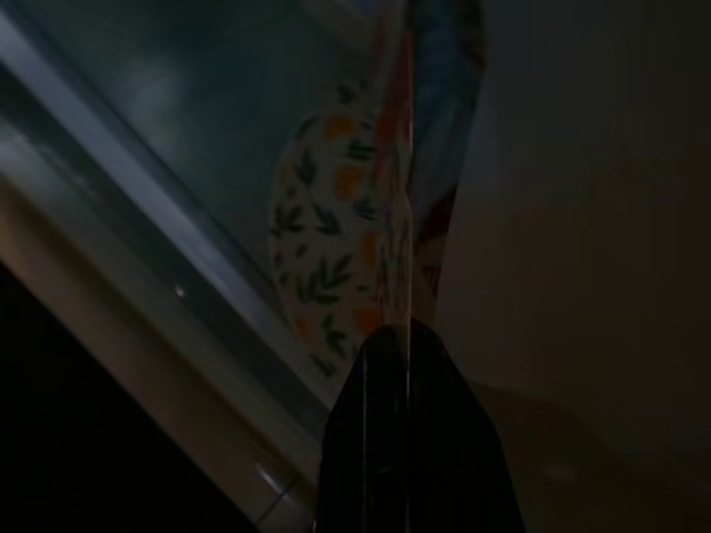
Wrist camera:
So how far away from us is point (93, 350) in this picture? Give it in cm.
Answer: Around 42 cm
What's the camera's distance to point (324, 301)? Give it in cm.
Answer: Around 21 cm
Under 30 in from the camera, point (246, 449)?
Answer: Yes
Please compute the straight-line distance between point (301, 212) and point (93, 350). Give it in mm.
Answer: Around 314 mm
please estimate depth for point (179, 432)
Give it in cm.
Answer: Around 44 cm
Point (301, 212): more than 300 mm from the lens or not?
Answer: No
